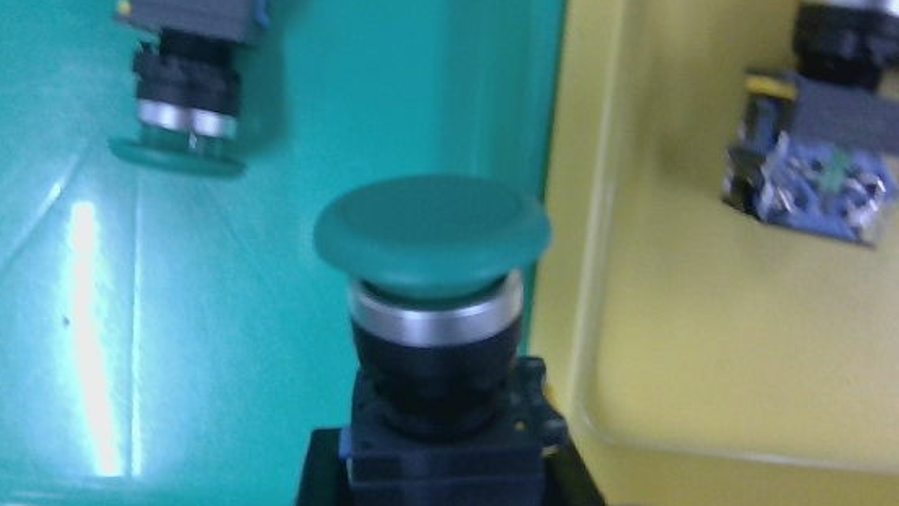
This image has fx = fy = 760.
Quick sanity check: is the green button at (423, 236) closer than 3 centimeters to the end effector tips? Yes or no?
no
